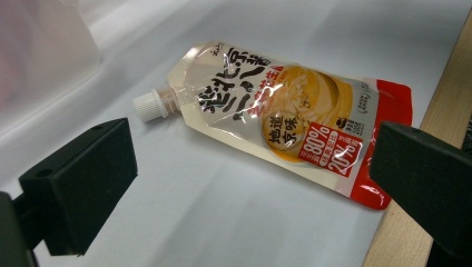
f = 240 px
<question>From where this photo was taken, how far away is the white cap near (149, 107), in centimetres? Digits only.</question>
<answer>15.5</answer>
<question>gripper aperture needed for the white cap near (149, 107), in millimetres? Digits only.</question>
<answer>17</answer>
